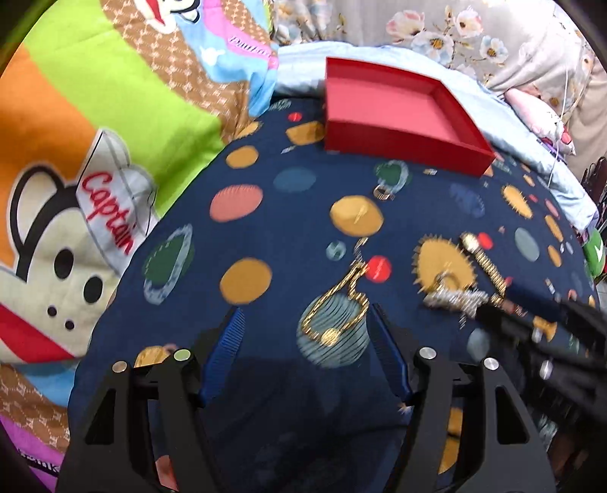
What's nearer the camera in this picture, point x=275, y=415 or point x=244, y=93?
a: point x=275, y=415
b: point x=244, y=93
a: point x=275, y=415
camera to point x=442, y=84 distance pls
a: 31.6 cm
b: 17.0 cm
a: 31.6 cm
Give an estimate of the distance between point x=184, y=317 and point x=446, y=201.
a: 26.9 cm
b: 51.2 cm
a: 26.9 cm
